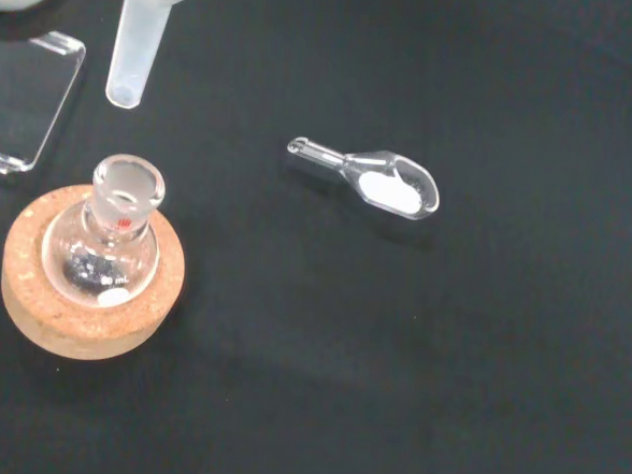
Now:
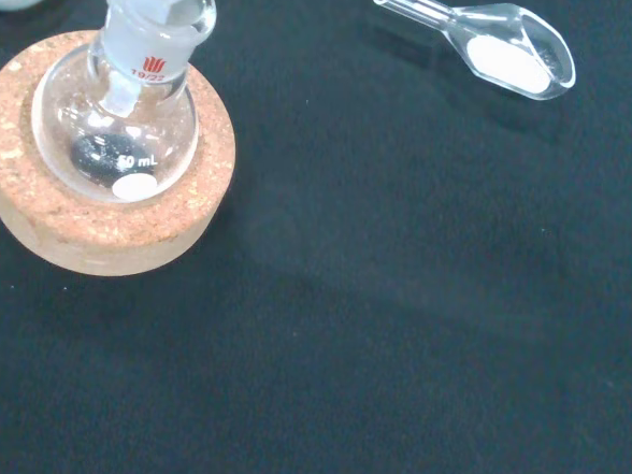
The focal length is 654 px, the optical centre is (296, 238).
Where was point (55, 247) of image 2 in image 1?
[54, 340]
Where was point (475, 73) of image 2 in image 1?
[365, 200]
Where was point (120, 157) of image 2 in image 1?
[103, 278]
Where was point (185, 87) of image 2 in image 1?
[148, 226]
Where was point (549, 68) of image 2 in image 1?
[420, 195]
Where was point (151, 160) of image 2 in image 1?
[124, 279]
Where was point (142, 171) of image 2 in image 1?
[118, 286]
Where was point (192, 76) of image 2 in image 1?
[154, 215]
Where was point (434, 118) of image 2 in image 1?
[334, 234]
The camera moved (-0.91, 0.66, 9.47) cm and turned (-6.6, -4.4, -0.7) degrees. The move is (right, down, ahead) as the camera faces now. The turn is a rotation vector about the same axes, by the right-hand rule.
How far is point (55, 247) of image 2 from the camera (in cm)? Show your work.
Match in image 1: (54, 340)
Lens distortion: small
Without the rotation = (54, 340) rotated by (6.6, 4.4, 0.7) degrees = (111, 260)
Disparity in x = 111 − 55 = 56 px
Pixels from centre = 111 − 296 = -185 px
Depth = (focal length × move right − pixels from centre × move ahead) / disparity = (654 × (-0.91) − (-185) × 9.47) / 56 = (-595.14 − (-1751.95)) / 56 = 1156.81 / 56 = 20.7 cm
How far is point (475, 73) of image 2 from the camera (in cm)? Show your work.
Match in image 1: (365, 200)
Lens distortion: small
Without the rotation = (365, 200) rotated by (6.6, 4.4, 0.7) degrees = (419, 124)
Disparity in x = 419 − 475 = -56 px
Pixels from centre = 419 − 296 = 123 px
Depth = (focal length × move right − pixels from centre × move ahead) / disparity = (654 × (-0.91) − 123 × 9.47) / (-56) = (-595.14 − 1164.81) / (-56) = -1759.95 / (-56) = 31.4 cm
